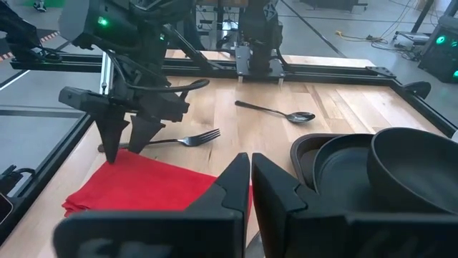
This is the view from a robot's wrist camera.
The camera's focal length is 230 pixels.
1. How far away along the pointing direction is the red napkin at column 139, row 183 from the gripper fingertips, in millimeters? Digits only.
175
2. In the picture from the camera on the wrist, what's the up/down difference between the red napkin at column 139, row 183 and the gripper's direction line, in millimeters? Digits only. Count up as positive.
-129
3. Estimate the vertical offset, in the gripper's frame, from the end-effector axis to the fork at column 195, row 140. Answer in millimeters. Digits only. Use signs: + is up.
-109
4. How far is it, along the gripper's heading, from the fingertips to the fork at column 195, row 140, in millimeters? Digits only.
277
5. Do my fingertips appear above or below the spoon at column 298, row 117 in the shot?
below
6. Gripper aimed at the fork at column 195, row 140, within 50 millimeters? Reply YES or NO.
NO
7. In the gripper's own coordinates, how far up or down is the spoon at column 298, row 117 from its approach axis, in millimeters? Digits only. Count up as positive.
-91
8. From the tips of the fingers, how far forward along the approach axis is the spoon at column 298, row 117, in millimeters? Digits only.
352
